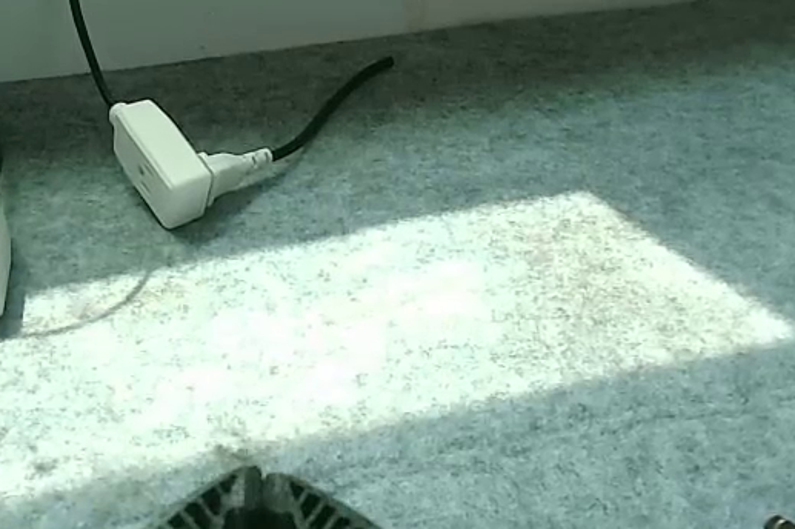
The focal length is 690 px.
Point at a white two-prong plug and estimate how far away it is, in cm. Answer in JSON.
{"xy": [177, 180], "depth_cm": 28.2}
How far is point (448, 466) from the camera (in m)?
0.22
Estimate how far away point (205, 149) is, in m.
0.35
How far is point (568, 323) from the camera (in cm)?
26.3
